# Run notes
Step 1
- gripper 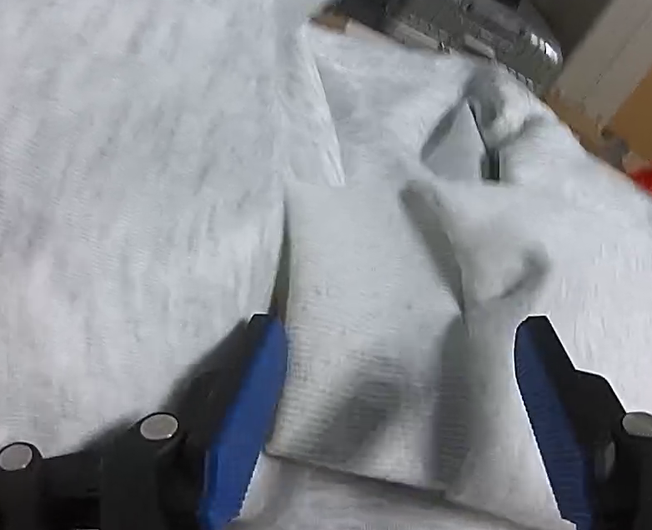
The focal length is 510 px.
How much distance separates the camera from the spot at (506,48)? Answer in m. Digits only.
1.184
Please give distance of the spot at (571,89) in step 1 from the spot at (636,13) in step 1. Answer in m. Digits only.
0.327
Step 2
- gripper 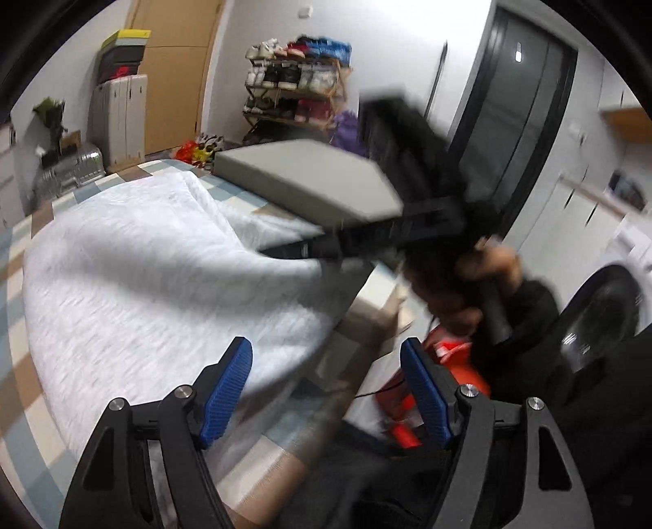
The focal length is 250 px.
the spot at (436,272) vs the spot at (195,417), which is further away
spot at (436,272)
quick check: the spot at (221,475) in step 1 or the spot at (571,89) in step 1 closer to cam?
spot at (221,475) in step 1
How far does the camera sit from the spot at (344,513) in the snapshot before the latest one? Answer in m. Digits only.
0.138
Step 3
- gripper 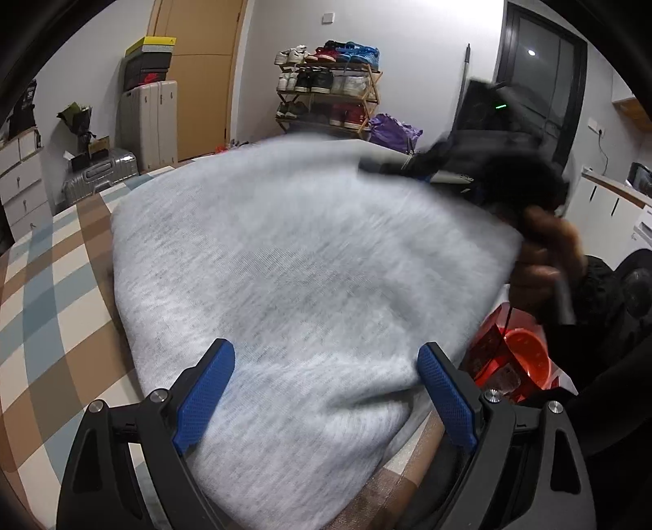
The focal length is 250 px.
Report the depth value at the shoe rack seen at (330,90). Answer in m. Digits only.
1.144
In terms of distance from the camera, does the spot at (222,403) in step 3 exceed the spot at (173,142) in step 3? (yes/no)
No
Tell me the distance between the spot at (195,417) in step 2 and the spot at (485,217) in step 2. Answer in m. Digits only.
0.192
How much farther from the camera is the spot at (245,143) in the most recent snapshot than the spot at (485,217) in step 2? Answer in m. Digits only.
1.752
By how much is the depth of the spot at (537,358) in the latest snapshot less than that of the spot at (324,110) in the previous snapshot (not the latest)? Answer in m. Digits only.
0.754
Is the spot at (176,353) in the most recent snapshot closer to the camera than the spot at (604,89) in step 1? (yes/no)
Yes
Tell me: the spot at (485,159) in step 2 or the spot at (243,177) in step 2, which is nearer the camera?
spot at (243,177) in step 2
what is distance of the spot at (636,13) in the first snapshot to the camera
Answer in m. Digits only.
1.192
